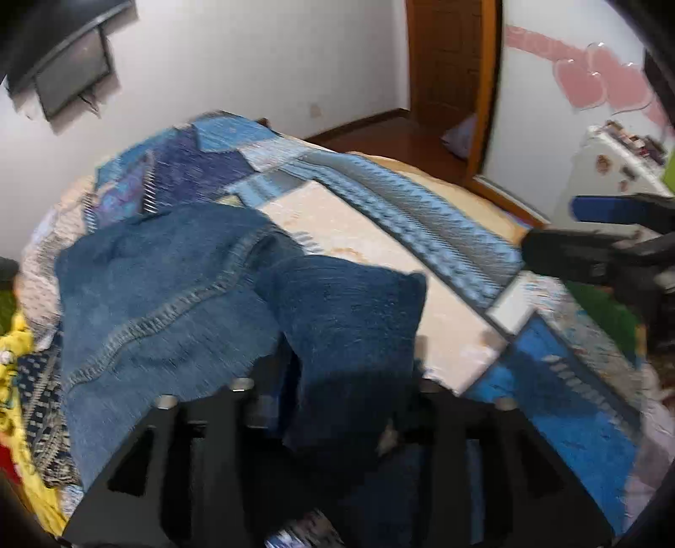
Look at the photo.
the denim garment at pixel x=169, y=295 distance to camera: 13.7 cm
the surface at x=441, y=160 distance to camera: 137.3 cm
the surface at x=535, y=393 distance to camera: 12.3 cm
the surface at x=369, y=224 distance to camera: 25.7 cm
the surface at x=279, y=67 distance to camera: 110.1 cm
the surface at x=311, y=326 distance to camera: 9.8 cm
